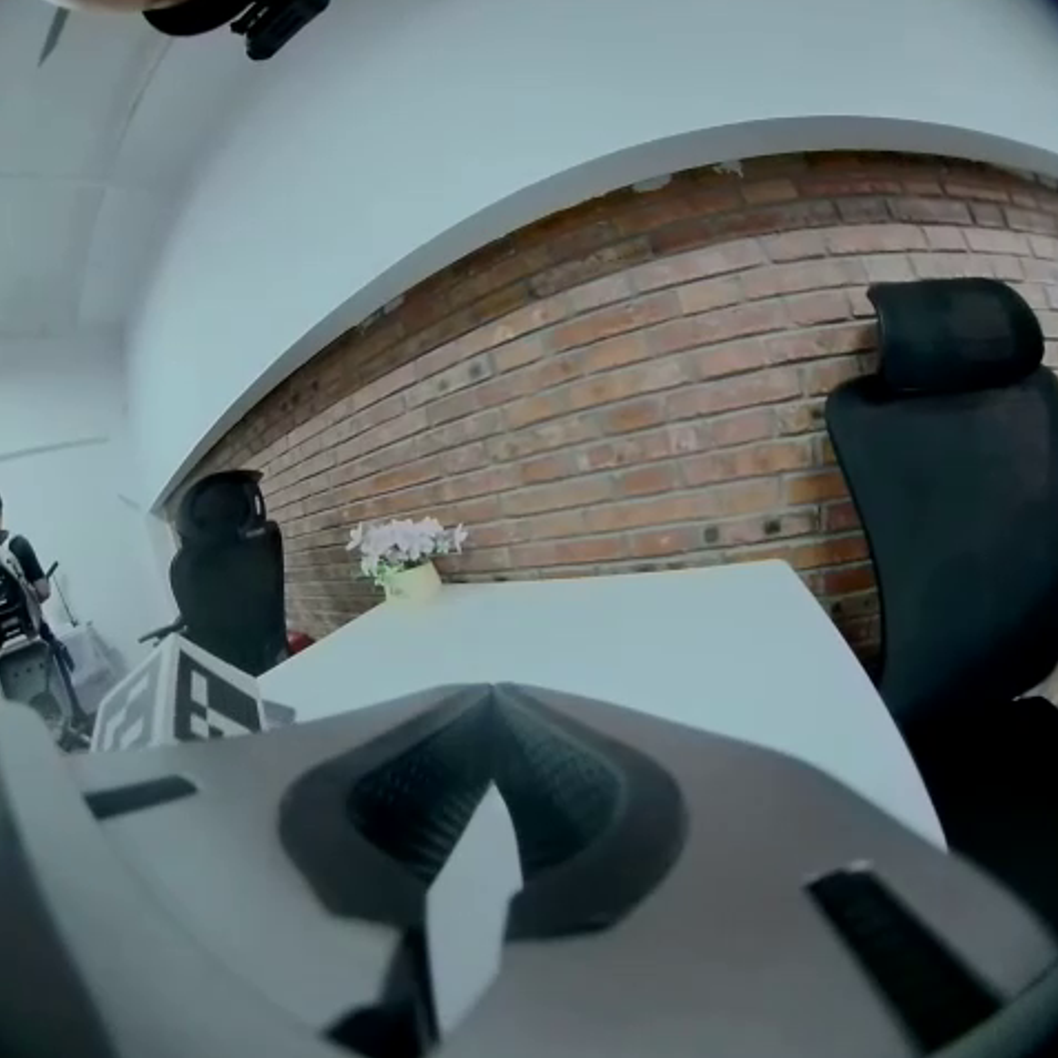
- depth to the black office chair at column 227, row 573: 683 millimeters
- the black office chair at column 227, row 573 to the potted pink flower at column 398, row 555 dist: 452 millimeters
